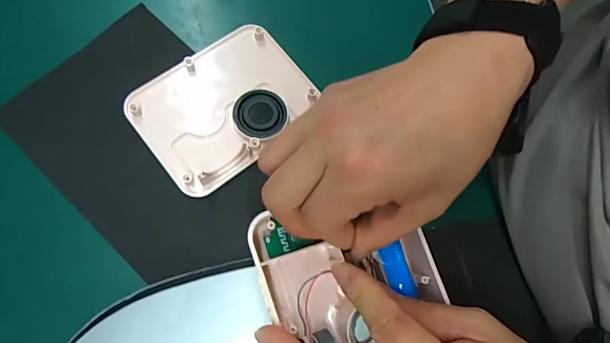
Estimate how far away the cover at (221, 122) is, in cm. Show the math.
Edges: (154, 155), (289, 56)
Physical size ~ 12.6 cm
Size in pixels = sqrt((289 - 154)**2 + (155 - 56)**2) = 167 px
Focal length ~ 420 px
Distance from the camera = focal length * physical size / size in pixels = 420 * 12.6 / 167 = 31.7 cm
